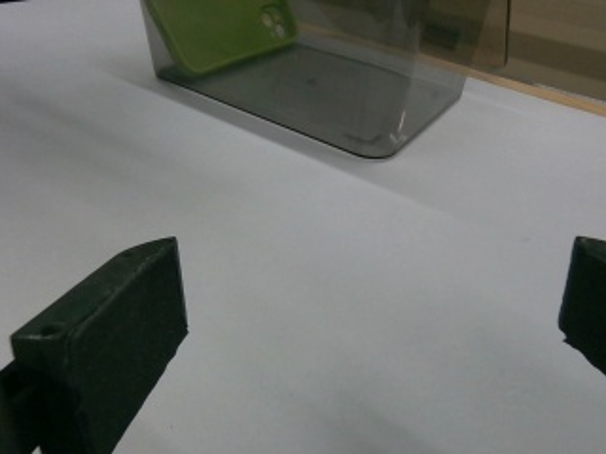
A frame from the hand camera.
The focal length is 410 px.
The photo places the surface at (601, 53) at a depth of 111.0 cm.
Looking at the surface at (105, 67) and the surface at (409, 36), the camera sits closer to the surface at (409, 36).
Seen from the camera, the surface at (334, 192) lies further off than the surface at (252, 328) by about 7.2 cm.
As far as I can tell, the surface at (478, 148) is 28.4 cm from the camera.
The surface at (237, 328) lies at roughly 16.5 cm from the camera.
